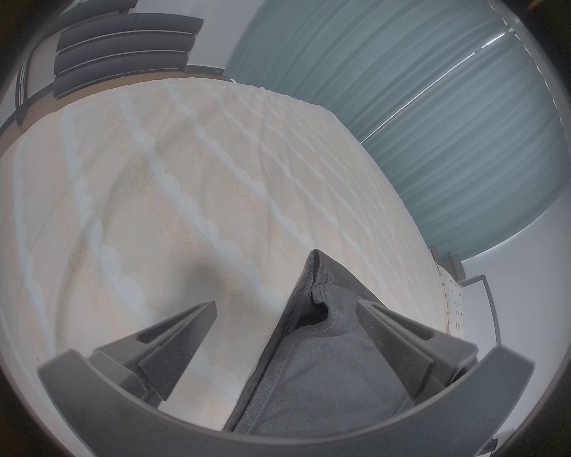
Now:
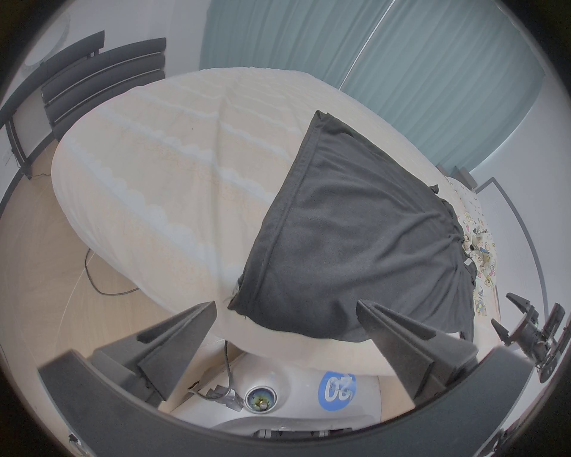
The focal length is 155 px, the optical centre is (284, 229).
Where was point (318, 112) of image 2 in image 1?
[317, 256]
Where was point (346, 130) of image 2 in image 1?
[352, 311]
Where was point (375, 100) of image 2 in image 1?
[394, 166]
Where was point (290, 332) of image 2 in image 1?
out of view
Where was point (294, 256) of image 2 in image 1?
out of view
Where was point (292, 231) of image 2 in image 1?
out of view
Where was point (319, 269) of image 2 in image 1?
out of view
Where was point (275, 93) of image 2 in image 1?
[255, 169]
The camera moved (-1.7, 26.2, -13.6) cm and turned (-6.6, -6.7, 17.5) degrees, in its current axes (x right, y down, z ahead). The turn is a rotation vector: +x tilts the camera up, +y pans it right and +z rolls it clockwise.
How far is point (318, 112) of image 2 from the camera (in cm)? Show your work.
Same point in image 1: (317, 256)
Lens distortion: too large to triangulate
Depth: about 29.9 cm
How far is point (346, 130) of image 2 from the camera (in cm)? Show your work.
Same point in image 1: (352, 311)
Lens distortion: too large to triangulate
Depth: about 29.0 cm
